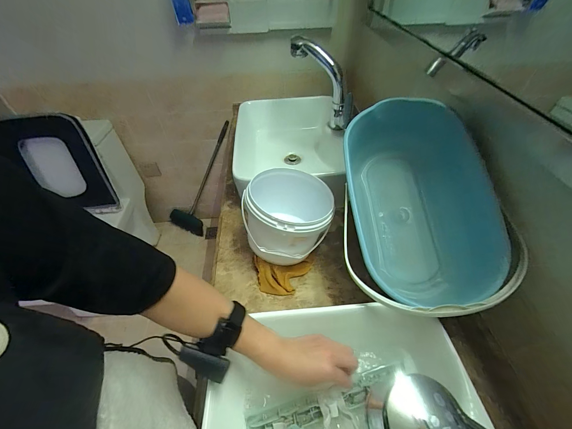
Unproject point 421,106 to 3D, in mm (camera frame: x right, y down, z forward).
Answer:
(280, -222, 529)

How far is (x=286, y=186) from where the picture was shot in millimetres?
649

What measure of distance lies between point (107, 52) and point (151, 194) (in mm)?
675

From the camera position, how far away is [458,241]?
22.82 inches

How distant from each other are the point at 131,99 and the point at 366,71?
99.7cm

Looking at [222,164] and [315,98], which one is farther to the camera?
[222,164]

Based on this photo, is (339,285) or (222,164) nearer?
(339,285)

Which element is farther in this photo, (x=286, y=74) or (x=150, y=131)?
(x=150, y=131)

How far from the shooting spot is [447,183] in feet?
1.978

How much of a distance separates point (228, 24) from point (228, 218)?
0.663m

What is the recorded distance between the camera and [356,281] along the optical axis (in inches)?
16.87

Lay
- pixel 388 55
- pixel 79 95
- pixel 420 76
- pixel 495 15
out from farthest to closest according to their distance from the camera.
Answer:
pixel 79 95
pixel 495 15
pixel 388 55
pixel 420 76

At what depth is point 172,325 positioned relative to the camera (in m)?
0.318

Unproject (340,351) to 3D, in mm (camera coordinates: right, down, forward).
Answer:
(81, 204, 382)

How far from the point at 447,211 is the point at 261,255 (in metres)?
0.454

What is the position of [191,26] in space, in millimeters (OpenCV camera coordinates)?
(-329, -657, 896)

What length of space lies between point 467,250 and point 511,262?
0.171 m

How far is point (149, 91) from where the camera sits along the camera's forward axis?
1121 millimetres

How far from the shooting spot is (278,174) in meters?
0.633

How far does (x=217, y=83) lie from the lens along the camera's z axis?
1.112 m

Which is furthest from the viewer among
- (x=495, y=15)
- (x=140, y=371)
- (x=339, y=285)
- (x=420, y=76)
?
(x=495, y=15)

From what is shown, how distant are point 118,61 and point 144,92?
0.462ft

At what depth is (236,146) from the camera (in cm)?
110.2
